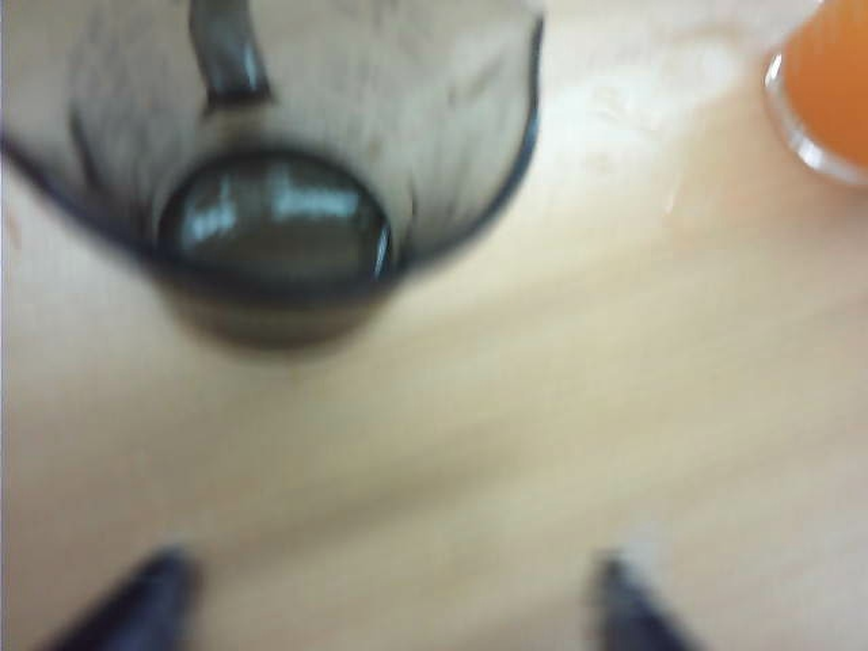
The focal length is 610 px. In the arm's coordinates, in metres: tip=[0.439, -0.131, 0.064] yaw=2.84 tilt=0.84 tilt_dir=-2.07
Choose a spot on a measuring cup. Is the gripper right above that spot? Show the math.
Measuring cup: pixel (271, 163)
Where the gripper would land: (373, 567)
Error right in the image ≈ -0.025 m
Error up in the image ≈ 0.074 m
Image right, in the arm's axes = (cos(yaw), sin(yaw)) = (cos(2.84), sin(2.84)) = (-0.955, 0.297)
Image up, in the arm's axes = (-sin(yaw), cos(yaw)) = (-0.297, -0.955)
Move = error right × image right + error up × image up = -0.025 × (-0.955, 0.297) + 0.074 × (-0.297, -0.955) = (0.002, -0.078) m
New position = tip + move = (0.439, -0.131) + (0.002, -0.078) = (0.441, -0.209) m
Length of the move = √(0.002² + (-0.078)²) = 0.078 m
Lined up (within 0.02 m)? 0.078 ≥ 0.02, so no
